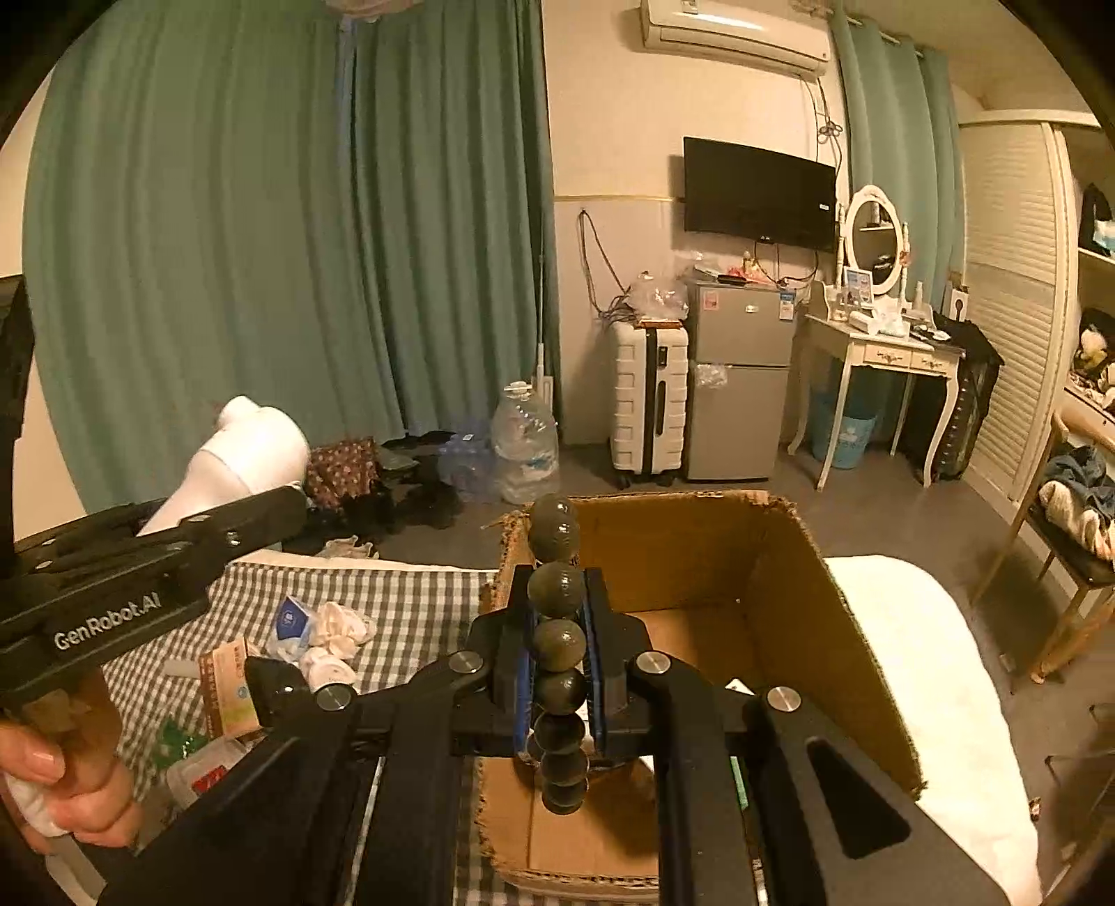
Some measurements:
the suitcase near (652, 357) observed depth	4.8 feet.
farther from camera (the small fridge vs the cardboard box near (729, 586))	The small fridge.
the suitcase near (652, 357) width, estimated	0.9 feet.
